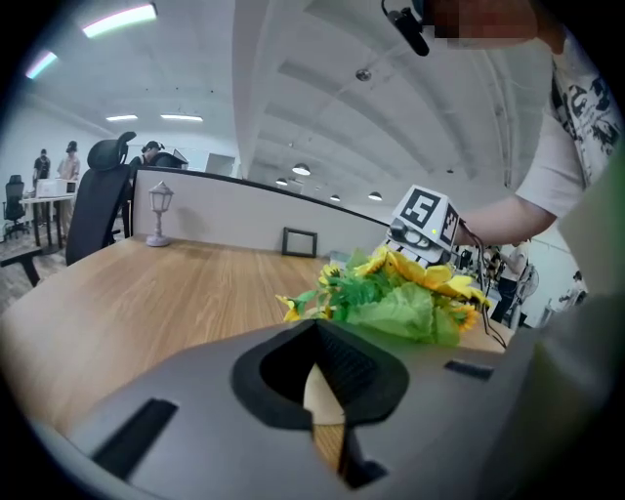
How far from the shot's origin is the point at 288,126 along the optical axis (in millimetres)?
3306

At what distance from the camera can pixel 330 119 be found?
113.62 inches

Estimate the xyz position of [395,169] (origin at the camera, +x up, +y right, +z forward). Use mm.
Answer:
(2733, 2842, 4338)

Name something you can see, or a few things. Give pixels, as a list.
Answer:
- plant (400, 298)

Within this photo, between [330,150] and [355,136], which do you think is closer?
[355,136]

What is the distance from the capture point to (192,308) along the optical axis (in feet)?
0.586

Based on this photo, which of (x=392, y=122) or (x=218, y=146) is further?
(x=218, y=146)

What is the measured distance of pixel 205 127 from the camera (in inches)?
113.70

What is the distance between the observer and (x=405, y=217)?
0.202 m

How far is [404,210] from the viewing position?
20.5cm

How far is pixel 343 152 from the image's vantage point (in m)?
4.207

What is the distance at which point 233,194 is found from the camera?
47.3cm

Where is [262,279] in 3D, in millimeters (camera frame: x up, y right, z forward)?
(-75, -120, 335)

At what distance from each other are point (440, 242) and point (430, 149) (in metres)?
4.727

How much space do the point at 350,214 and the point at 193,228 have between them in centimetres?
67.0

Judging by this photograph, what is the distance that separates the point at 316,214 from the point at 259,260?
1.043 feet

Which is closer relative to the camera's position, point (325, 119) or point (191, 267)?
point (191, 267)

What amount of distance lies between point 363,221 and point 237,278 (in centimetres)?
66.0
